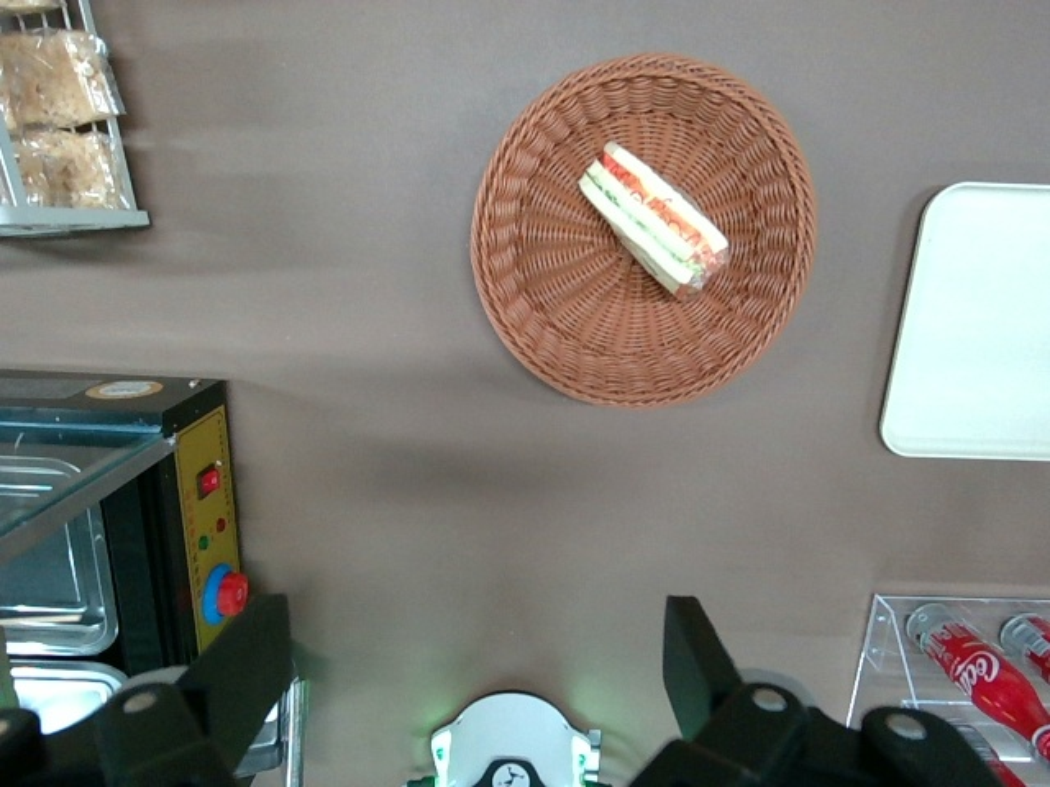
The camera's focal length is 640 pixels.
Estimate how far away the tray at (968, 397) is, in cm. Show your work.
Real size ≈ 27.1 cm
Opposite edges: (965, 182), (965, 456)
Size in the image = 456 - 182 = 274 px
Distance from the camera = focal length * real size / size in the image = 640 * 27.1 / 274 = 63.3 cm
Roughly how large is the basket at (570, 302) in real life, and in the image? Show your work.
Real size ≈ 29.5 cm
Opposite edges: (517, 357), (770, 105)
Size in the image = sqrt((770 - 517)^2 + (357 - 105)^2) = 357 px
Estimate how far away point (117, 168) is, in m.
0.54
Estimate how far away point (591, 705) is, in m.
0.74
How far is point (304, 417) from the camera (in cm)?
64.4
